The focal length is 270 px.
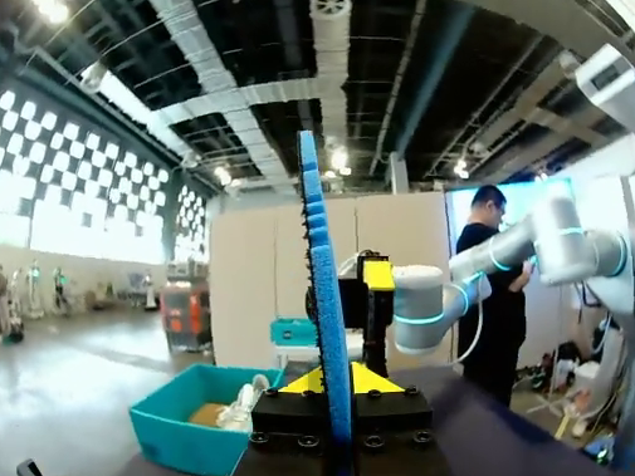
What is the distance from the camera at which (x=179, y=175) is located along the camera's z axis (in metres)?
8.233

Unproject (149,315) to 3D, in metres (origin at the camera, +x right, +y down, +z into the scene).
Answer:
(-4.911, 2.071, 6.298)

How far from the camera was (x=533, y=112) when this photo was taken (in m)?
3.692

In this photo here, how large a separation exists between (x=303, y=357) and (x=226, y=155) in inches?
288.86

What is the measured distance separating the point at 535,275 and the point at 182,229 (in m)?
8.965

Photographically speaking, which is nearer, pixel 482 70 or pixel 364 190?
pixel 482 70

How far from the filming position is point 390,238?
88.41 inches

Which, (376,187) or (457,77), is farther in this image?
(376,187)

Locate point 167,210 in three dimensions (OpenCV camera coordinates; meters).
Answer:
(-4.922, -0.994, 7.729)

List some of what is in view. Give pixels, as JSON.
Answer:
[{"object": "insole", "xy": [321, 307]}]

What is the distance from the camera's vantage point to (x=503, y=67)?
128.86 inches

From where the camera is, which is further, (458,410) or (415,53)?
(415,53)

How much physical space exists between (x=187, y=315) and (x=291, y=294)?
8.006ft

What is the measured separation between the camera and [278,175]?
8318 mm

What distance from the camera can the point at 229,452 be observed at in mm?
350

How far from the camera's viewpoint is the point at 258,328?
2.476 m

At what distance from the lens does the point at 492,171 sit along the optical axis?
20.599ft

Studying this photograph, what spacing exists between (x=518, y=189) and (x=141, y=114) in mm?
7608
